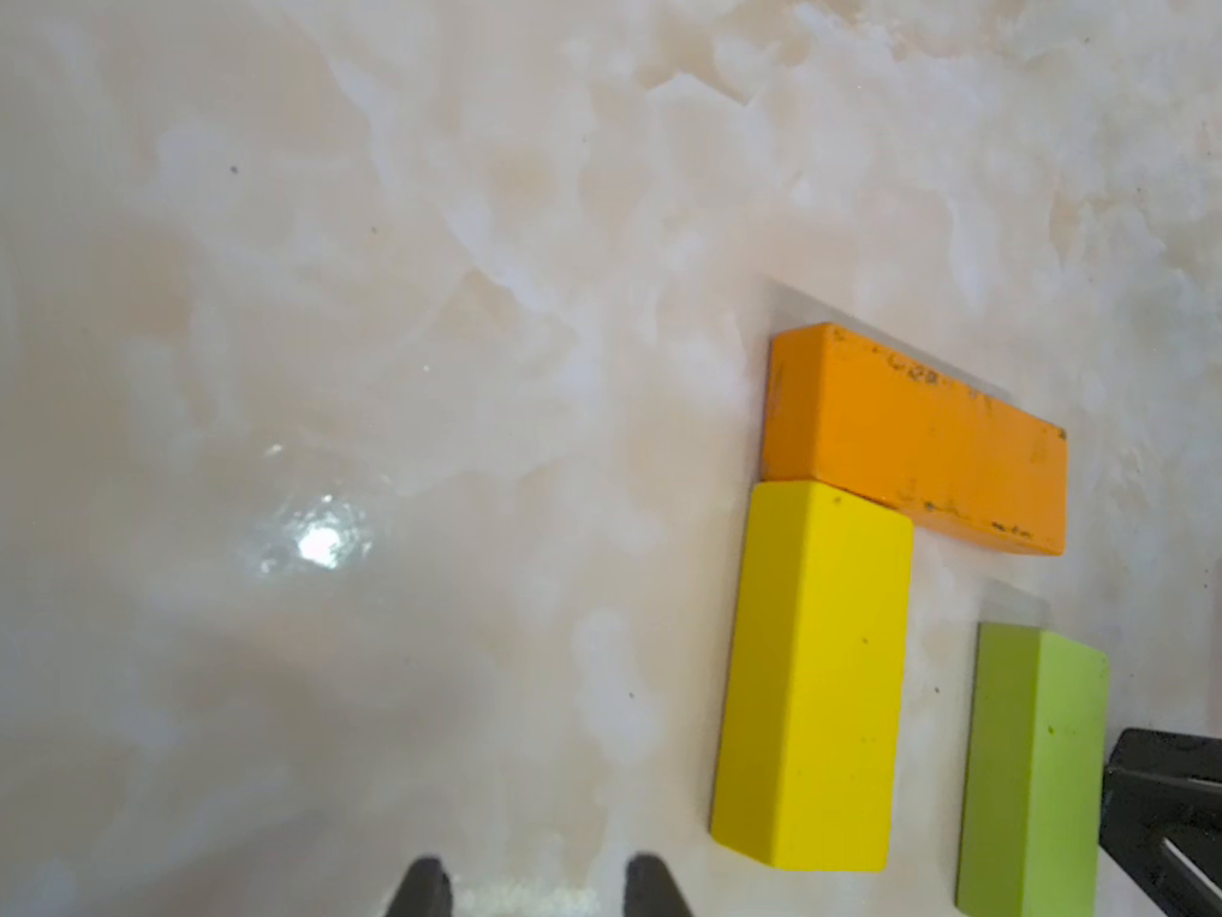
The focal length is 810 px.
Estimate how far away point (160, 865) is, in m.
0.096
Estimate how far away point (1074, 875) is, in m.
0.178
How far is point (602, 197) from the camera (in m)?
0.139
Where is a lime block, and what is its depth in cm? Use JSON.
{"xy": [1030, 784], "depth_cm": 17.2}
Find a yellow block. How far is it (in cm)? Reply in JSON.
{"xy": [811, 679], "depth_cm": 13.7}
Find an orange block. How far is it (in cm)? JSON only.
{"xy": [914, 433], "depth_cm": 15.8}
